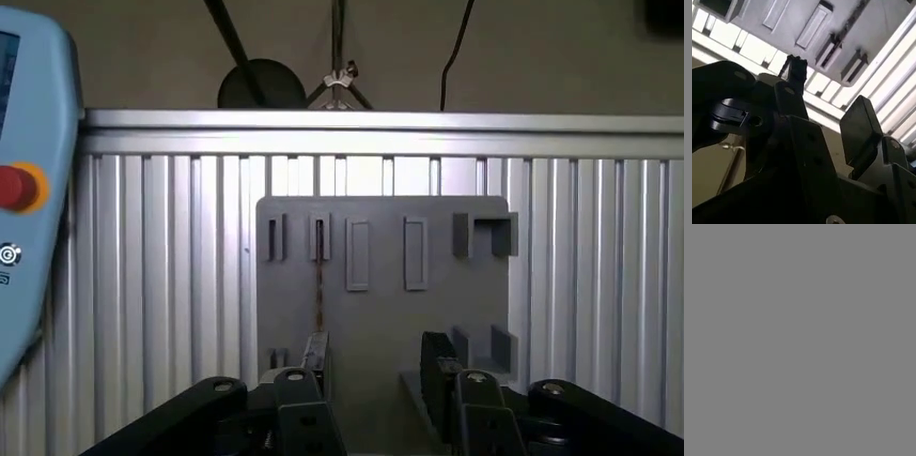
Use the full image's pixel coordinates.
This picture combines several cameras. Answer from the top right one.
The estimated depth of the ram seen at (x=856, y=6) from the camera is 29.7 cm.
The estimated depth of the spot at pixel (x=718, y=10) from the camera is 28.6 cm.
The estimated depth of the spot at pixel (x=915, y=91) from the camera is 35.8 cm.
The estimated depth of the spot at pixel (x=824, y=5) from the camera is 29.9 cm.
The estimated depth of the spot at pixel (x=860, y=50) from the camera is 32.5 cm.
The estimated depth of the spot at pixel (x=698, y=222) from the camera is 6.2 cm.
